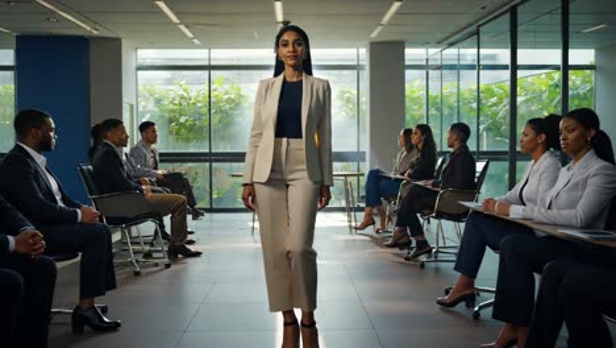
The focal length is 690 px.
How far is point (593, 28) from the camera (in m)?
6.44
